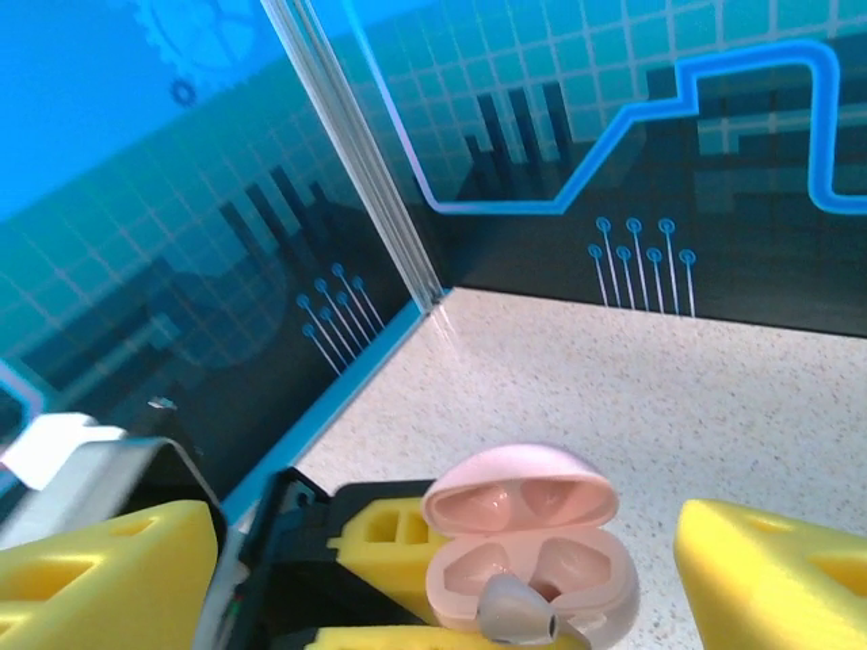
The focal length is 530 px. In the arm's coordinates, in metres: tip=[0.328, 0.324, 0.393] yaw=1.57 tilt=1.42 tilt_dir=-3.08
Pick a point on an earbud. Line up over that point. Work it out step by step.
Earbud: pixel (516, 612)
Going straight down, the gripper lands at: (497, 609)
Gap right in the image: about 0.004 m
Gap up in the image: about -0.001 m
Image right, in the arm's axes = (cos(yaw), sin(yaw)) = (cos(1.57), sin(1.57)) = (0.001, 1.000)
Image up, in the arm's axes = (-sin(yaw), cos(yaw)) = (-1.000, 0.001)
Move = gap right * image right + gap up * image up = 0.004 * (0.001, 1.000) + (-0.001) * (-1.000, 0.001) = (0.001, 0.004) m
Goal = tip + move = (0.328, 0.324) + (0.001, 0.004) = (0.329, 0.328) m
Distance to move = sqrt(0.001^2 + 0.004^2) = 0.004 m
Lined up already (within 0.02 m)? 0.004 < 0.02, so yes
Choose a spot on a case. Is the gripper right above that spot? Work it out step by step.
Case: pixel (542, 542)
Going straight down, the gripper lands at: (497, 609)
Gap right in the image: about 0.011 m
Gap up in the image: about 0.018 m
Image right, in the arm's axes = (cos(yaw), sin(yaw)) = (cos(1.57), sin(1.57)) = (0.001, 1.000)
Image up, in the arm's axes = (-sin(yaw), cos(yaw)) = (-1.000, 0.001)
Move = gap right * image right + gap up * image up = 0.011 * (0.001, 1.000) + 0.018 * (-1.000, 0.001) = (-0.018, 0.011) m
Goal = tip + move = (0.328, 0.324) + (-0.018, 0.011) = (0.310, 0.335) m
Distance to move = sqrt((-0.018)^2 + 0.011^2) = 0.021 m
Lined up (within 0.02 m)? 0.021 >= 0.02, so no
